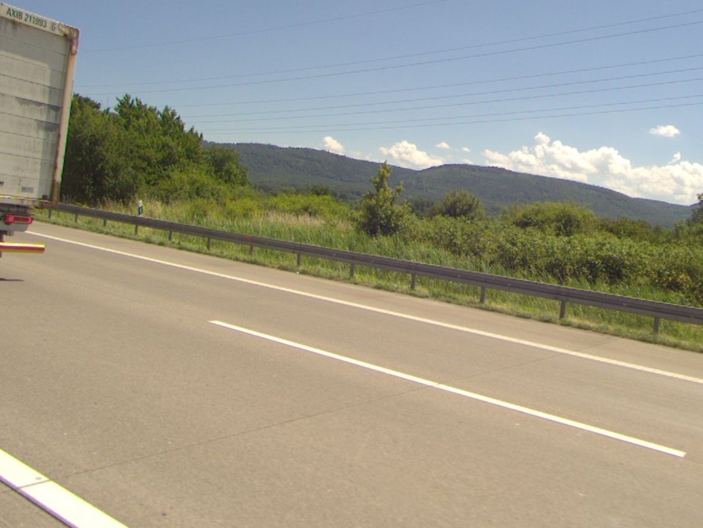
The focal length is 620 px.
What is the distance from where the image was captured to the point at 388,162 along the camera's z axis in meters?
27.5

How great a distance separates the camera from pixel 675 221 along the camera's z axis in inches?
1879

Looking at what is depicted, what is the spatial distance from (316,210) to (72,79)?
36.1 meters

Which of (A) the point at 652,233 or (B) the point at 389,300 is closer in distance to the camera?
(B) the point at 389,300

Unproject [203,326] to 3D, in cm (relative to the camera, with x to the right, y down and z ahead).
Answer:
(-181, 74, 824)

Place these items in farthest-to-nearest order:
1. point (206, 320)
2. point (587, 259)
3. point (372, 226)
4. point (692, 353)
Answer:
point (372, 226) → point (587, 259) → point (692, 353) → point (206, 320)

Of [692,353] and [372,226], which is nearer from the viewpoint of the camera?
[692,353]

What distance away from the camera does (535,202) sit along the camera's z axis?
108 feet

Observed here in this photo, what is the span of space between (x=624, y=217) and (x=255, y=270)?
144 ft

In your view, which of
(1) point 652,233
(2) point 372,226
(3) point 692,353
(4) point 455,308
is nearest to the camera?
(3) point 692,353

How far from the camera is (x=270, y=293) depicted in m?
12.4

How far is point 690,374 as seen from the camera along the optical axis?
8417 mm

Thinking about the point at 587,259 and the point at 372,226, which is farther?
the point at 372,226

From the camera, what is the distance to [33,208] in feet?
29.9

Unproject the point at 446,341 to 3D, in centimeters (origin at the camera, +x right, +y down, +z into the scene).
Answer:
(140, 109, 908)

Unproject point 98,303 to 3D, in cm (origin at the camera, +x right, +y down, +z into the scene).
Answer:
(-334, 50, 909)

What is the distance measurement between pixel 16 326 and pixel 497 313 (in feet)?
29.7

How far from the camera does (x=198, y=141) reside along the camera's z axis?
56.8 metres

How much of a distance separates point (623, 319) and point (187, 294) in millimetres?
10245

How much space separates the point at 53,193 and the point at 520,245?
55.4 feet

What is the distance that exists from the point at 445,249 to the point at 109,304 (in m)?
16.5

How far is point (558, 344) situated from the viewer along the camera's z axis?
991 cm

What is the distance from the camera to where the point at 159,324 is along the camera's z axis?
26.4ft
